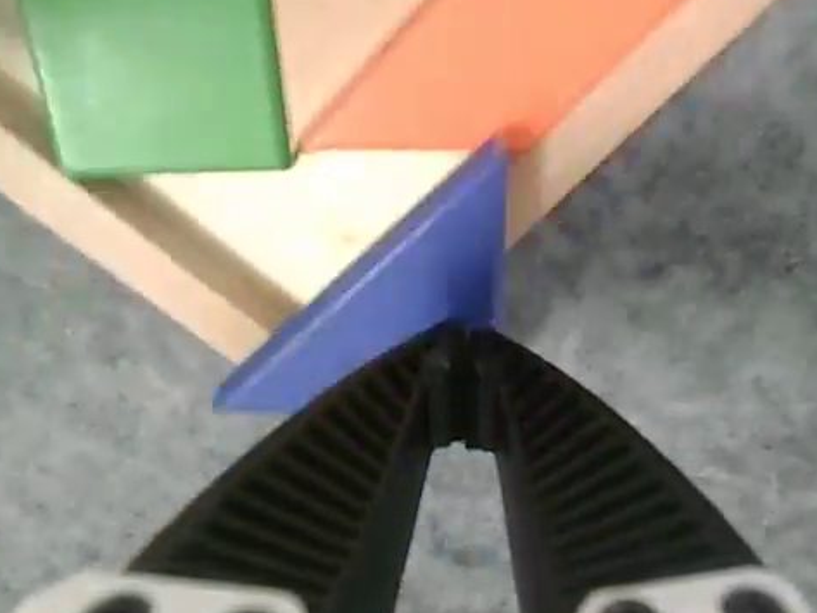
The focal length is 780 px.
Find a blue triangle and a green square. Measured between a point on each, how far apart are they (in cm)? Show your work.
Blue triangle: pixel (430, 271), depth ≈ 12.6 cm
Green square: pixel (147, 14), depth ≈ 11.6 cm
Difference across the image ≈ 5.6 cm
Depth difference = 12.6 − 11.6 = 1.0 cm
Total distance = √(difference across the image² + depth difference²) = √(5.6² + 1.0²) = 5.7 cm
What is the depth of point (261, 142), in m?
0.12
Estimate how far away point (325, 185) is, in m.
0.13
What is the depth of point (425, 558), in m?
0.17
